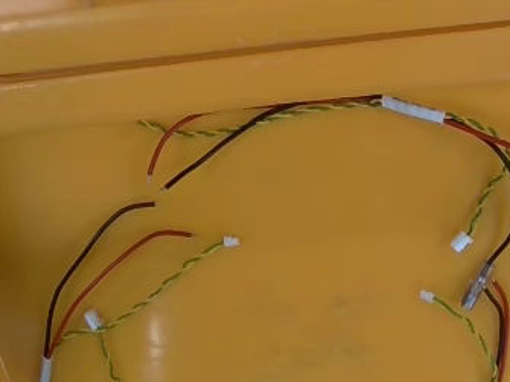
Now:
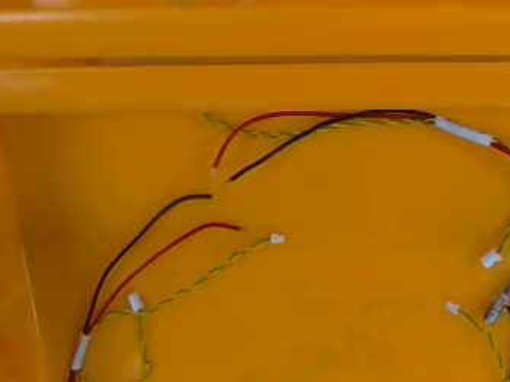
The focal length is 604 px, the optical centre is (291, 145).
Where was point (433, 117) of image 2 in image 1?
[379, 98]
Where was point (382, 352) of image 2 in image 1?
[359, 347]
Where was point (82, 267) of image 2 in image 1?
[33, 289]
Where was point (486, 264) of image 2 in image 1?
[457, 247]
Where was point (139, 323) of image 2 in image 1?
[100, 340]
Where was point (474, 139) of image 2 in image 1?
[426, 117]
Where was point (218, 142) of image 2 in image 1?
[153, 146]
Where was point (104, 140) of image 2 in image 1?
[33, 156]
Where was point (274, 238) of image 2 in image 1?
[228, 241]
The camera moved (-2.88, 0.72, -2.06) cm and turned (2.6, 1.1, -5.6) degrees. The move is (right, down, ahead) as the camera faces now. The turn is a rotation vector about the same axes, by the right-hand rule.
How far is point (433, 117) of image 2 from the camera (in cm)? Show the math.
In image 1: (379, 98)
Lens distortion: small
Corrected for the turn = (379, 98) rotated by (-2.6, -1.1, 5.6) degrees = (370, 134)
Parallax in x = 370 − 433 = -63 px
Pixels from centre = 370 − 291 = 79 px
Depth = (focal length × move right − pixels from centre × move ahead) / parallax = (604 × (-2.88) − 79 × (-2.06)) / (-63) = (-1739.52 − (-162.74)) / (-63) = -1576.78 / (-63) = 25.0 cm
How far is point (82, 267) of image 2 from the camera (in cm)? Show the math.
In image 1: (33, 289)
Lens distortion: small
Corrected for the turn = (33, 289) rotated by (-2.6, -1.1, 5.6) degrees = (2, 293)
Parallax in x = 2 − 82 = -80 px
Pixels from centre = 2 − 291 = -289 px
Depth = (focal length × move right − pixels from centre × move ahead) / parallax = (604 × (-2.88) − (-289) × (-2.06)) / (-80) = (-1739.52 − 595.34) / (-80) = -2334.86 / (-80) = 29.2 cm
